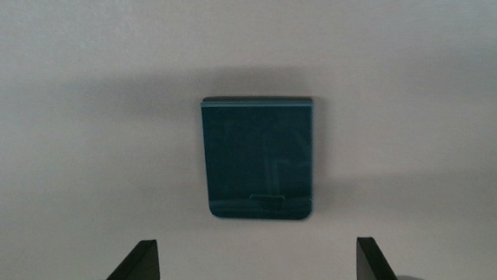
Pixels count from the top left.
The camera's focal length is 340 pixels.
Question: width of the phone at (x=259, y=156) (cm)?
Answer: 6.7 cm

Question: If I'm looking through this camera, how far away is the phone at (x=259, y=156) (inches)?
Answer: 8.2 in

